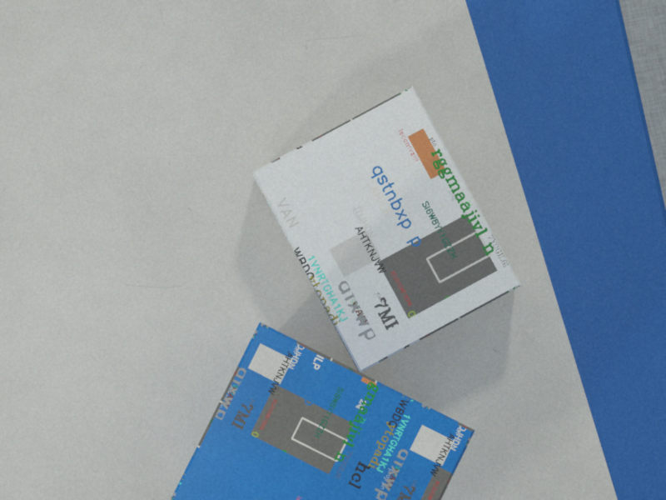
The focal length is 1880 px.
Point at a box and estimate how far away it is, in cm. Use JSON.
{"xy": [385, 229], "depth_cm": 72.5}
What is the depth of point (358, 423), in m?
0.55
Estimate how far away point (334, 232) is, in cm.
72.5
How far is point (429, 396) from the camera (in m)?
0.75
